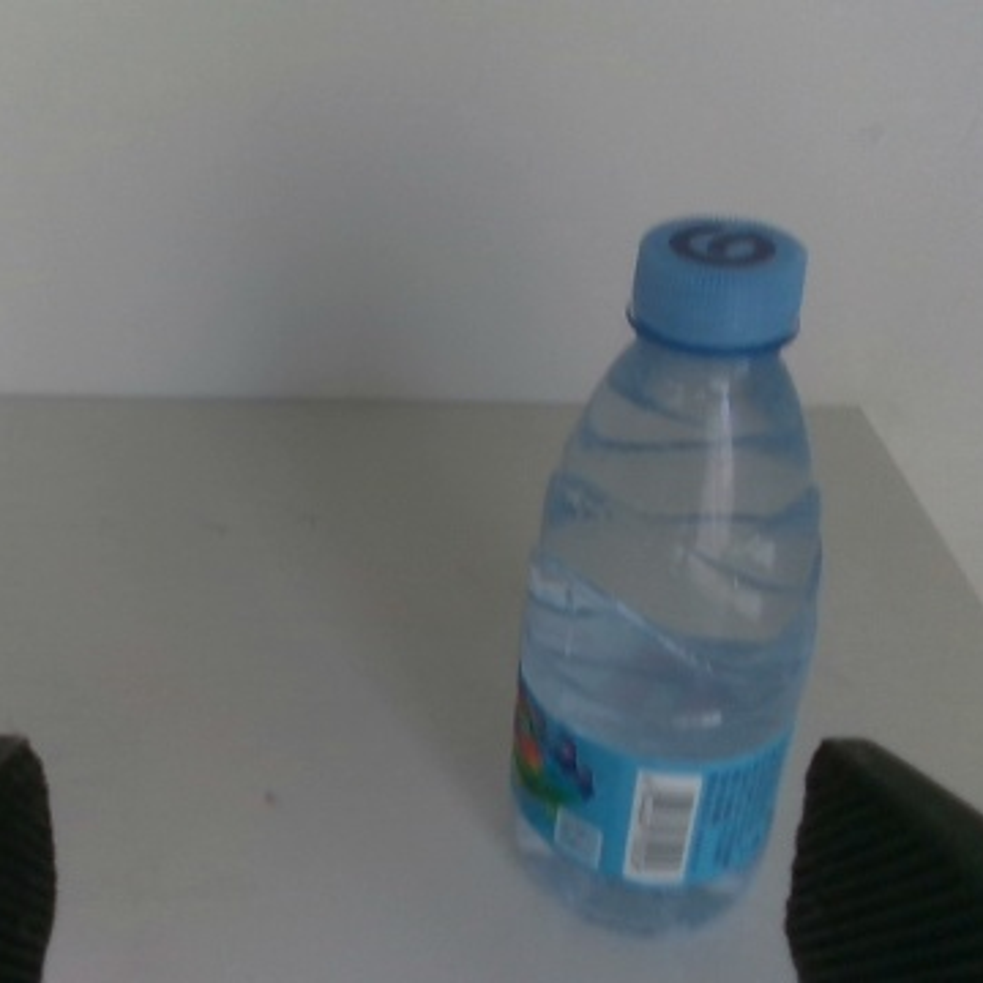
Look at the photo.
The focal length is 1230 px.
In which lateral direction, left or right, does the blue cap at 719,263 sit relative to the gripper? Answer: Right!
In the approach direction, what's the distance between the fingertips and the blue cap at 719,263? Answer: Around 13.9 cm to go.
